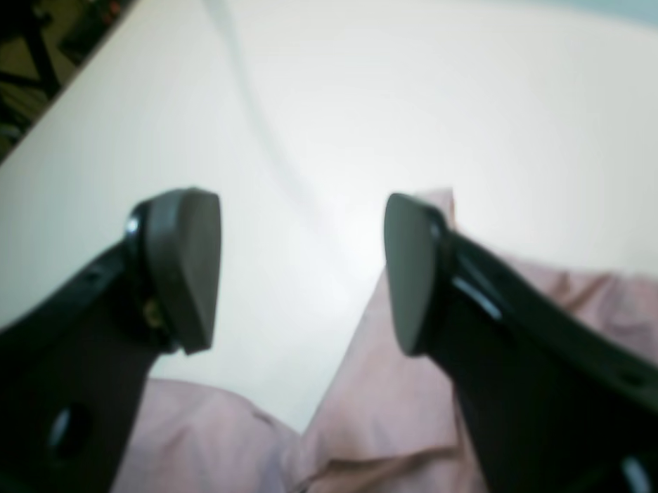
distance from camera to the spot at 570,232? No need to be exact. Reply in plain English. The distance from the camera to the spot at 570,232 is 24 centimeters.
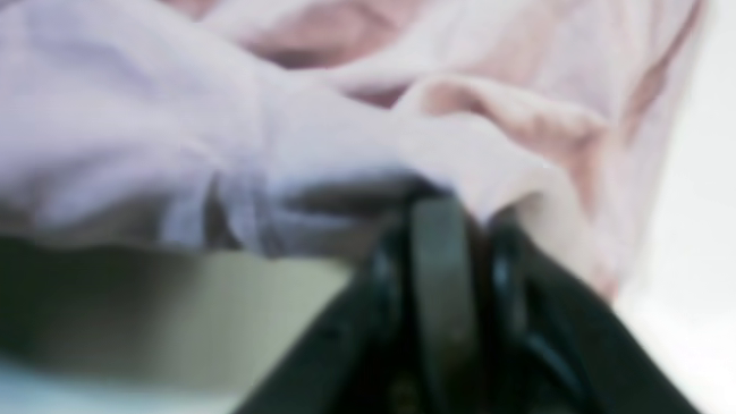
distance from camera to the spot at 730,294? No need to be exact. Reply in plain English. The distance from the camera to the spot at 730,294 is 24 centimeters.
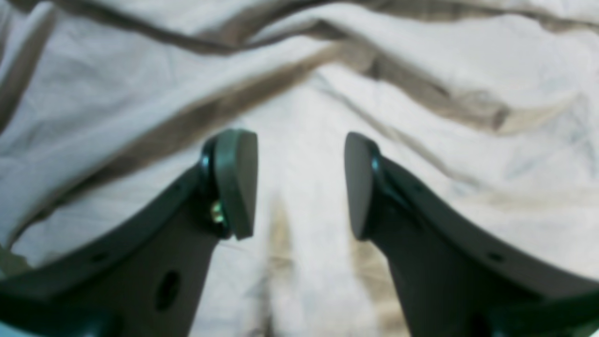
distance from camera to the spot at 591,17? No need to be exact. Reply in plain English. The distance from the camera to the spot at 591,17 is 15 centimeters.
